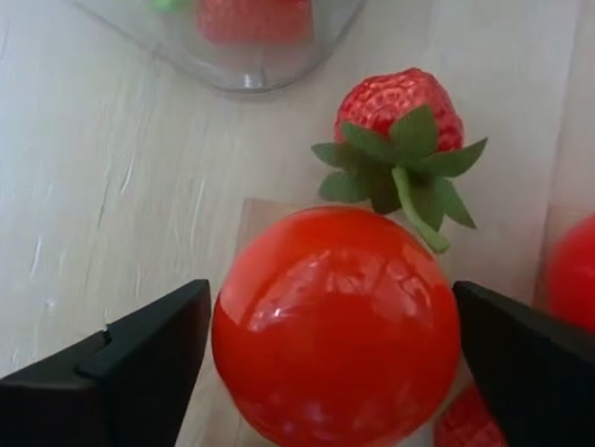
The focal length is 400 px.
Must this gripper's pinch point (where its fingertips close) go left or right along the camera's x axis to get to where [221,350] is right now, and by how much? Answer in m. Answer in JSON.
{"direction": "left", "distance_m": 0.026}

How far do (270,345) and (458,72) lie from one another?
9.5cm

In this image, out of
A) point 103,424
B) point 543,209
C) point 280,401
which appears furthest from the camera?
point 543,209

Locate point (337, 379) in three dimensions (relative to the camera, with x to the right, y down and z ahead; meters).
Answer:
(0.008, 0.030, 0.076)

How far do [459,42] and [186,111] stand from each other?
0.083m

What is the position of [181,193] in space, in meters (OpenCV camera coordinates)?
(-0.034, -0.009, 0.119)

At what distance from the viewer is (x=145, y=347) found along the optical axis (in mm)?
69

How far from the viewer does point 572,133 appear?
0.381 ft

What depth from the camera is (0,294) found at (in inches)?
4.69

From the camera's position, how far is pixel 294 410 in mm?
78

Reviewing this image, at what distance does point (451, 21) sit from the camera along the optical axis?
0.388ft

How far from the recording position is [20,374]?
0.059 metres

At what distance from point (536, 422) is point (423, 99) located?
2.71 inches

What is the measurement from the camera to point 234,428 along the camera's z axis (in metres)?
0.116

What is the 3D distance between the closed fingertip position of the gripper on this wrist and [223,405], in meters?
0.046

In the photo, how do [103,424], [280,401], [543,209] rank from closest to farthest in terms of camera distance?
[103,424]
[280,401]
[543,209]

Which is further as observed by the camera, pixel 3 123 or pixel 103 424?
pixel 3 123

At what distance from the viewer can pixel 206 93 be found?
4.71 inches

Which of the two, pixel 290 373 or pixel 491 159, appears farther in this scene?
pixel 491 159

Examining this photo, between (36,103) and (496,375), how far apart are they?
0.476 feet

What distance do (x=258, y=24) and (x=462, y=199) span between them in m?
0.073

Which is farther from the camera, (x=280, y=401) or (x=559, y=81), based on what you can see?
(x=559, y=81)

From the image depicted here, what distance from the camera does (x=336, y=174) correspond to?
10.9cm

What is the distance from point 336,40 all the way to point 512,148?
60mm

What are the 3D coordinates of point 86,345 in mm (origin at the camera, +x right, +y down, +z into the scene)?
(-36, 21, 68)

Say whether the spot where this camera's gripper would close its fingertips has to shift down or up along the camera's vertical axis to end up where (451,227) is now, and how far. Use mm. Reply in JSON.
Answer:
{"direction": "up", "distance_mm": 19}

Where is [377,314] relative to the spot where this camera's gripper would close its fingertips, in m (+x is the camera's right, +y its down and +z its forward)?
(0.006, -0.003, -0.033)
